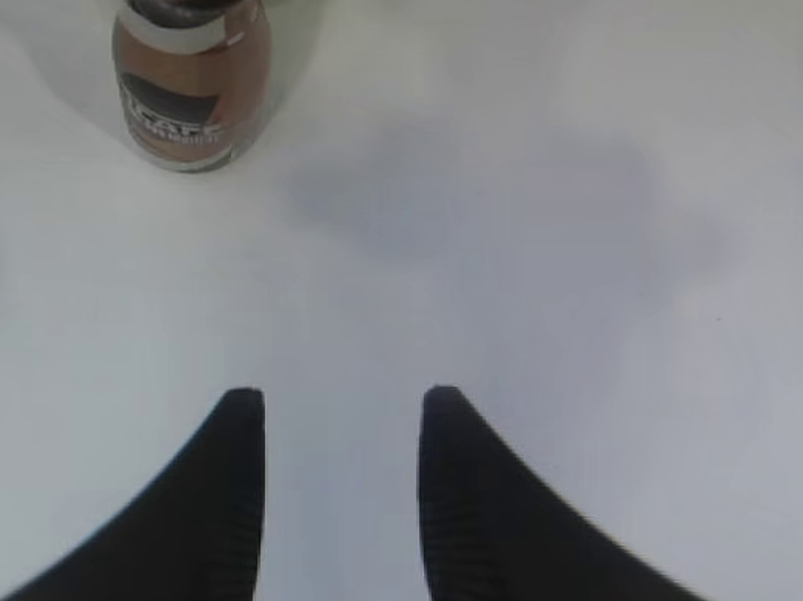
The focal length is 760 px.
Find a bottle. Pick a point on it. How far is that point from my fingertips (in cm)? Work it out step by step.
Where the fingertips would meet: pixel (343, 442), depth ~ 12.0 cm
Bottle: pixel (193, 45), depth ~ 24.0 cm
Forward = object depth - fingertip depth = 24.0 - 12.0 = 12.0 cm
Right of the fingertips ~ -4.5 cm
Down from the fingertips ~ -9.4 cm
Total distance = sqrt(forward**2 + right**2 + down**2) = sqrt(12.0**2 + (-4.5)**2 + (-9.4)**2) = 15.9 cm
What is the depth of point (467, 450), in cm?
9.5
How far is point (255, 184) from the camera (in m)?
0.349
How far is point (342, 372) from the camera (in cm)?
33.8
